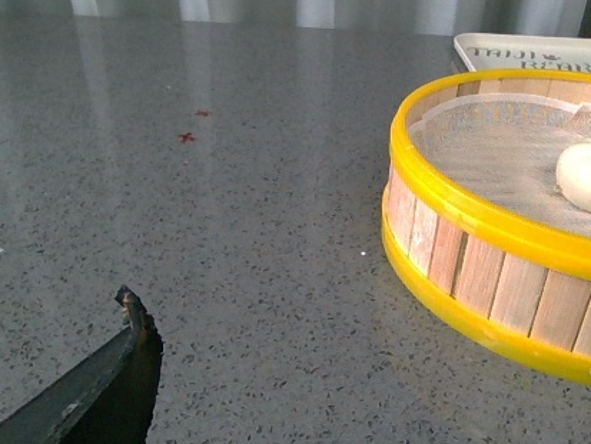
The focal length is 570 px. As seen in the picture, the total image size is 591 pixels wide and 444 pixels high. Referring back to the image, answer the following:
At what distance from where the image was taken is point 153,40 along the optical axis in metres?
0.65

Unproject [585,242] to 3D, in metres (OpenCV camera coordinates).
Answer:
(0.108, 0.008, 0.203)

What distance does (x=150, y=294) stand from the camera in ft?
0.92

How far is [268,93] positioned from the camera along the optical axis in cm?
51.1

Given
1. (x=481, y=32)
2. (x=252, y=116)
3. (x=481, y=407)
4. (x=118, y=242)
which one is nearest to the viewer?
(x=481, y=407)

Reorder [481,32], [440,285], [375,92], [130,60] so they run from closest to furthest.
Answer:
[440,285] < [375,92] < [130,60] < [481,32]

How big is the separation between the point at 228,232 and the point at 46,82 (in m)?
0.30

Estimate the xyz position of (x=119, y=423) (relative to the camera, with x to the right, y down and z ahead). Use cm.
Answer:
(-2.6, 2.9, 8.6)

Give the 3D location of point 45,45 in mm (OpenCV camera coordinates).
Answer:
(-267, -189, 630)

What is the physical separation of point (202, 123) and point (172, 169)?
0.246 ft

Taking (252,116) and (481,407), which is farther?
(252,116)

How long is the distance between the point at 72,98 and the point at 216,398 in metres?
0.35

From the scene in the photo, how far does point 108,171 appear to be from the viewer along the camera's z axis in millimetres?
386

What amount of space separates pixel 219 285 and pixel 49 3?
0.61 meters

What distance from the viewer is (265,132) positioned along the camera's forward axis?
43.8 centimetres

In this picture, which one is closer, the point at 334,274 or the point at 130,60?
the point at 334,274

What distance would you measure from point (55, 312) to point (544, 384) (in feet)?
0.72

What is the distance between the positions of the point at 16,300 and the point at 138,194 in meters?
0.10

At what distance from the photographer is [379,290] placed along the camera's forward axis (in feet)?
0.93

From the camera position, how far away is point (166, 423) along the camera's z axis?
0.716ft

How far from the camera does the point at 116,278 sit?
0.29 meters

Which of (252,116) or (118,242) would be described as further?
(252,116)

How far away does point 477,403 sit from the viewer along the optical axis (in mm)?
223
